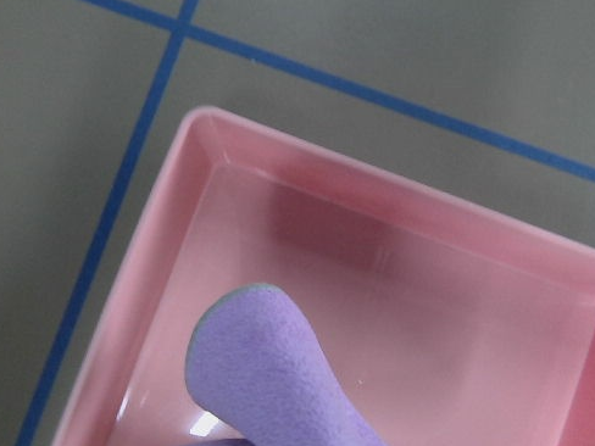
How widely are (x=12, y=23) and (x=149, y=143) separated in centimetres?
12.7

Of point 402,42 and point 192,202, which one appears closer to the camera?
point 192,202

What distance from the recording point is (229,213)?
15.73 inches

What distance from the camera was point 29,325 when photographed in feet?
1.27

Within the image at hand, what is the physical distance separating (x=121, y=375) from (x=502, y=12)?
1.232 ft

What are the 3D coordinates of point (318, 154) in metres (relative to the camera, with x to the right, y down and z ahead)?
(0.012, -0.037, 0.306)

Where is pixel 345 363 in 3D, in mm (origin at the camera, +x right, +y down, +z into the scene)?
(34, 99, 396)

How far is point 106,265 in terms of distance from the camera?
39.3cm

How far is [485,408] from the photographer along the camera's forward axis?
1.314 feet

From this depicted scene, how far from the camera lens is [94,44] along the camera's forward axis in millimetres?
403

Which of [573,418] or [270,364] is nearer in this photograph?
[270,364]

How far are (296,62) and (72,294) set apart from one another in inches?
9.00

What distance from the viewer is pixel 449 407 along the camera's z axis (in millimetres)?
399

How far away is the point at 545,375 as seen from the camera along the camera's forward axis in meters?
0.41

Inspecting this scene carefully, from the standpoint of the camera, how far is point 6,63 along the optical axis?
39.7 centimetres

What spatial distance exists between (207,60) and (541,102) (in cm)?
24.9

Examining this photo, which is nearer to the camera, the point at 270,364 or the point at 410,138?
the point at 270,364

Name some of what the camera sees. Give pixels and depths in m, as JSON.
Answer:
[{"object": "pink bin", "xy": [418, 258], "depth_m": 0.407}, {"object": "purple cloth", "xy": [272, 428], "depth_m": 0.208}]
